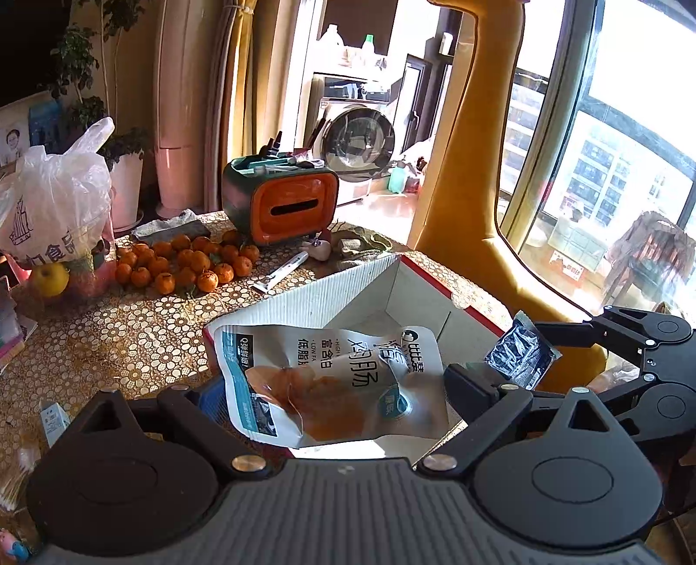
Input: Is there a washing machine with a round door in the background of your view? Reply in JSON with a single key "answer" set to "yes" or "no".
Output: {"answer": "yes"}
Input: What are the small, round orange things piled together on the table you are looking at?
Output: They are small orange citrus fruits that look like mandarins.
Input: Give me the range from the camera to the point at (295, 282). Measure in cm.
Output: 52.9
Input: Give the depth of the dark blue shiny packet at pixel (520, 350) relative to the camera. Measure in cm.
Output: 19.4
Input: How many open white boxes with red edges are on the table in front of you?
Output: Just one box.
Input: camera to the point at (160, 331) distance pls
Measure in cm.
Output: 39.9
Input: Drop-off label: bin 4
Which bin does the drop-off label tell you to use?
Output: The label says to use bin 4.
